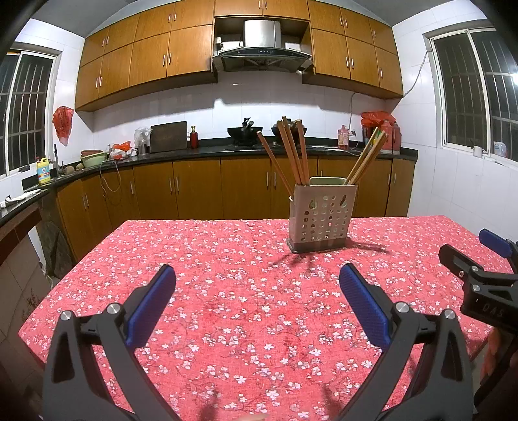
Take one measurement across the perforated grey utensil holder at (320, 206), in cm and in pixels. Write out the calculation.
True span ≈ 15.6 cm
Edge pixels: (319, 250), (325, 177)
Span in the image = sqrt((325 - 319)^2 + (250 - 177)^2) = 73 px
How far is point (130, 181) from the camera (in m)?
1.408
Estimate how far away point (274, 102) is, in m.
1.823
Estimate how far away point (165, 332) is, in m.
0.206
